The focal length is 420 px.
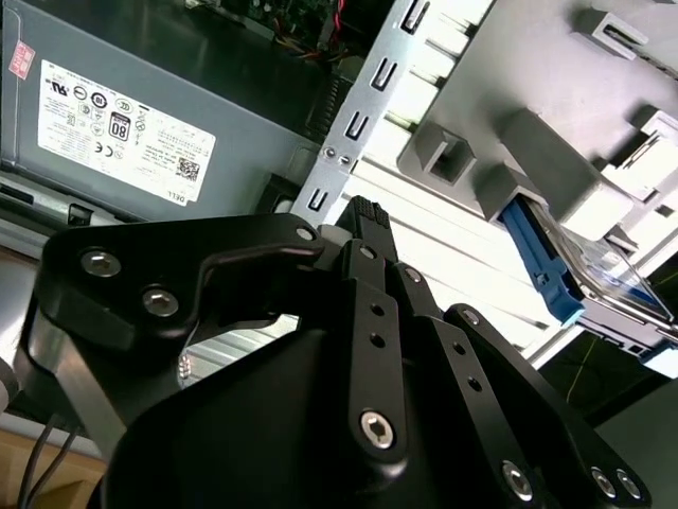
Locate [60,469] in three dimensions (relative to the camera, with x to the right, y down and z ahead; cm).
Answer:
(-61.5, 48.1, 92.1)

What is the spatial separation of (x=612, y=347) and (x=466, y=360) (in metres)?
1.720

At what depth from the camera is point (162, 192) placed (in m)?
0.207

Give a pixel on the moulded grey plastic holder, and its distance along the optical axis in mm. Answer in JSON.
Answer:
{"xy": [551, 139], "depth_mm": 270}

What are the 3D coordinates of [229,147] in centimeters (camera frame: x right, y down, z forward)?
(-5.0, -4.8, 19.3)

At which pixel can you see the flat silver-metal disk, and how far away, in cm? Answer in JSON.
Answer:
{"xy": [599, 270], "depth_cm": 27.0}

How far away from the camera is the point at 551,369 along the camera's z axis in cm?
155.9

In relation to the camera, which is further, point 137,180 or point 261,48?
point 261,48

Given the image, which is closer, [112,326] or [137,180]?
[112,326]

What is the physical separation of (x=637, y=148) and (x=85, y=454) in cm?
116.1

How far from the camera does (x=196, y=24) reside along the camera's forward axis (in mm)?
245

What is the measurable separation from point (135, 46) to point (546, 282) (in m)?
0.253

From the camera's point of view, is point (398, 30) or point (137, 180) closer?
point (398, 30)

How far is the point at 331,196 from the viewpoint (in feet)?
0.614

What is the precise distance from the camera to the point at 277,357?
0.079 meters

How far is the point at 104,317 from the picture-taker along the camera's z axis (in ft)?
0.220

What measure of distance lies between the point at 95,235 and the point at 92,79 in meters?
0.137

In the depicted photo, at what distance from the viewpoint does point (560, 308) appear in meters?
0.234

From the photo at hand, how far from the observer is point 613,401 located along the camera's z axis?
1.648 metres
